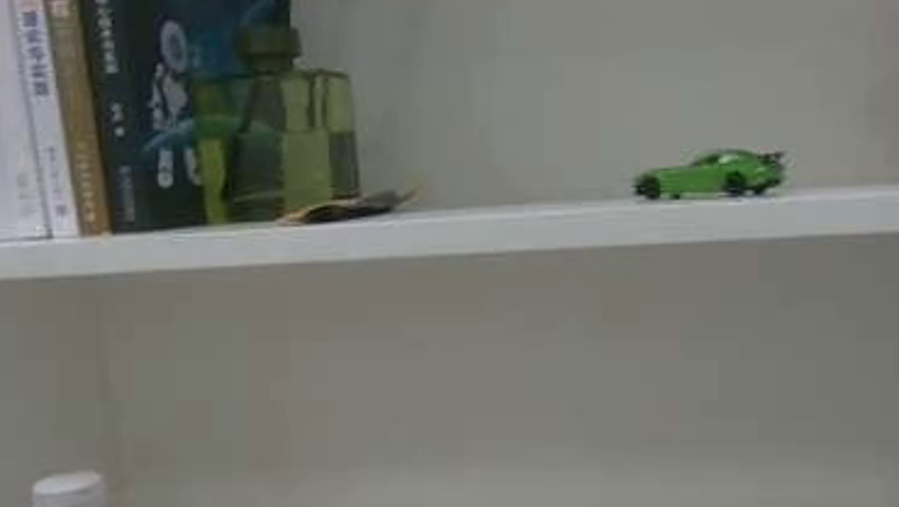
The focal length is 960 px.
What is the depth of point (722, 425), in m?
0.717
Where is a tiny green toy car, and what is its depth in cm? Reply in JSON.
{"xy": [712, 174], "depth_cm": 50.7}
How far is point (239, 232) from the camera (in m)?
0.491
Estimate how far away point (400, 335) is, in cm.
73.8
